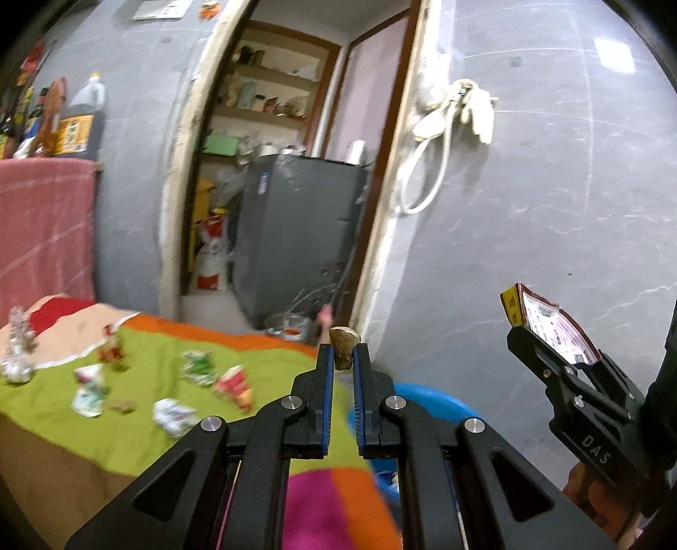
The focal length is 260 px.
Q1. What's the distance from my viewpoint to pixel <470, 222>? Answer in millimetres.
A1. 743

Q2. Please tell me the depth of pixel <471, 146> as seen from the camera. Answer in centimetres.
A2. 70.8

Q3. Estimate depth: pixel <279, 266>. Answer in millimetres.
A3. 1171

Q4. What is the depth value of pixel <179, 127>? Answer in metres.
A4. 0.484

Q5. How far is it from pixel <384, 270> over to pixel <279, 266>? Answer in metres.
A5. 0.485

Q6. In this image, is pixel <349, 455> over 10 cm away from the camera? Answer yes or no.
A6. yes

